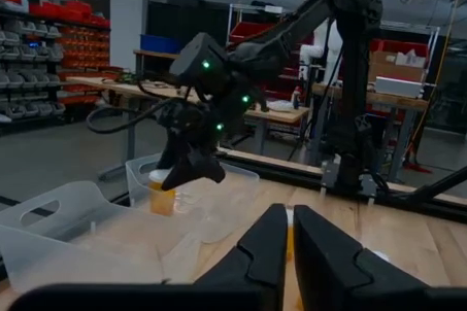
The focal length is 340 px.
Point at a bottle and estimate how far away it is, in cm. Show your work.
Position in the image: (161, 199)
Opposite edges: (161, 170), (161, 214)
Size in the image = 214 - 170 = 44 px
Real size ≈ 7.1 cm
Distance = focal length · real size / size in the image = 340 · 7.1 / 44 = 54.9 cm
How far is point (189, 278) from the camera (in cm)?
41.7
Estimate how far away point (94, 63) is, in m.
4.384
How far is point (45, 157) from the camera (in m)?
2.995
